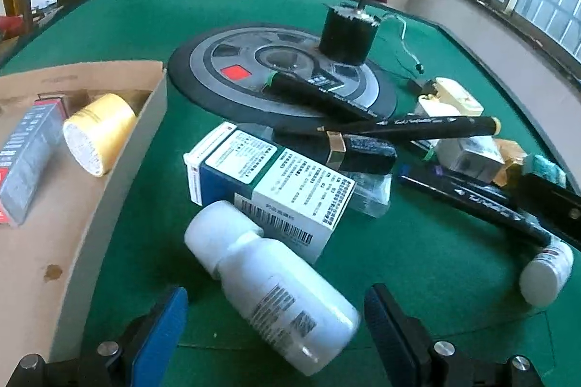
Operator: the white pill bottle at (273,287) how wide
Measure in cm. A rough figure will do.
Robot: 3 centimetres
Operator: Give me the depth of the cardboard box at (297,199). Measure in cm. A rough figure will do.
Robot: 13 centimetres
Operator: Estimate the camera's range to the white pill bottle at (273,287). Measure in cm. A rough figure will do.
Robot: 10 centimetres
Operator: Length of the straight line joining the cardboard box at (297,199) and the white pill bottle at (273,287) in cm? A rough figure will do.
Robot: 4 centimetres
